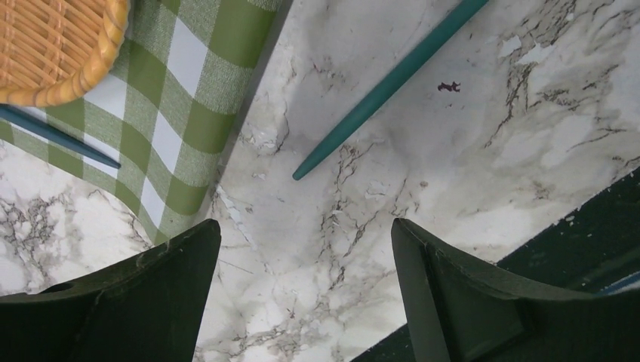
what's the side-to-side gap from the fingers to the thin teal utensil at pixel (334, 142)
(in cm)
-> 1.3 centimetres to the right
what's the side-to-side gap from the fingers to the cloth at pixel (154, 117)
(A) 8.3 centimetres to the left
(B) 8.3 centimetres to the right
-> A
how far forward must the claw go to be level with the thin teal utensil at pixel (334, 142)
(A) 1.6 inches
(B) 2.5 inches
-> A
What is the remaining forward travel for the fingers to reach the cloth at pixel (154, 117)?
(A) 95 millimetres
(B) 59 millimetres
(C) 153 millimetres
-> B
